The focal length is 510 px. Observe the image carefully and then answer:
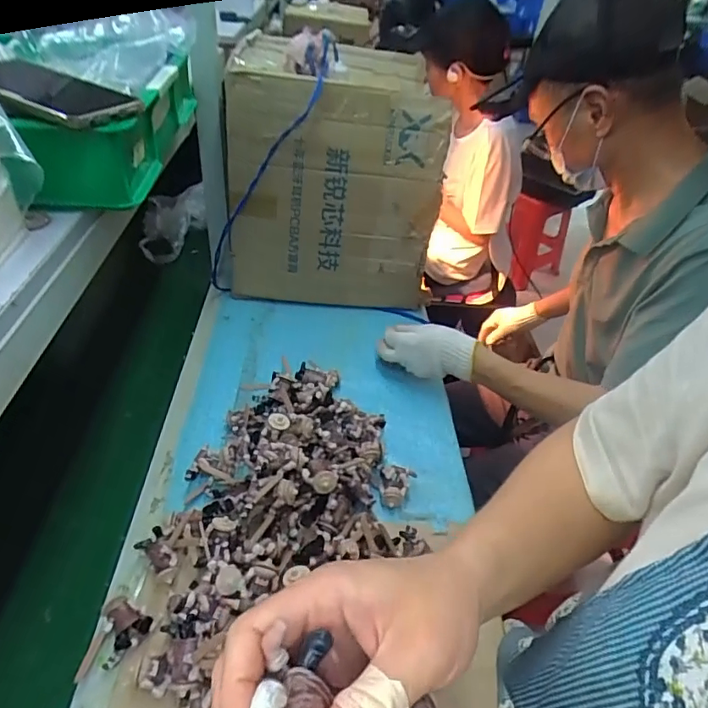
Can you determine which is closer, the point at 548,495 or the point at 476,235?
the point at 548,495

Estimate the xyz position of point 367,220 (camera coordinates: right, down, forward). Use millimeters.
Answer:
(24, -240, 917)

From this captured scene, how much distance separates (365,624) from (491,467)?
0.799 meters

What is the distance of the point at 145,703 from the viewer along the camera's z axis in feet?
1.605

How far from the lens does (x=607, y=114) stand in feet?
2.176

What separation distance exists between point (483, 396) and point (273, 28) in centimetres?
174.2

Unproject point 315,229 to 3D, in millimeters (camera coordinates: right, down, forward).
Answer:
(-70, -225, 925)

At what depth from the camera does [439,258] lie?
1513 millimetres

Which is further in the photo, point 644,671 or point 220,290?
point 220,290

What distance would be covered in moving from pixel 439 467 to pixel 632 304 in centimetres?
36.2

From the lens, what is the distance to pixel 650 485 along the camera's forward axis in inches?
11.70

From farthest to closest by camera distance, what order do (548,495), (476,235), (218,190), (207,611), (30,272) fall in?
(476,235) > (218,190) > (207,611) > (30,272) > (548,495)

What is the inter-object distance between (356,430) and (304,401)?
88 mm

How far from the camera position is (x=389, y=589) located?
0.211 metres

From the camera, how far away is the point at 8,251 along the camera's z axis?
0.408 m

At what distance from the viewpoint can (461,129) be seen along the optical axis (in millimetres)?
1436

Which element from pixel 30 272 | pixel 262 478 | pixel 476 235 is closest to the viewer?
pixel 30 272

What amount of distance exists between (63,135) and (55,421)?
0.580m

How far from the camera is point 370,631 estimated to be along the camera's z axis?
0.679ft

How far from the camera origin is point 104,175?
1.461 ft

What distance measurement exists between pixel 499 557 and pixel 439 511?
43.3 centimetres

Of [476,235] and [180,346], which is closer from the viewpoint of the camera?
[180,346]

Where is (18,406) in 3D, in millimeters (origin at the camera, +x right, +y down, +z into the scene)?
(-533, 83, 810)
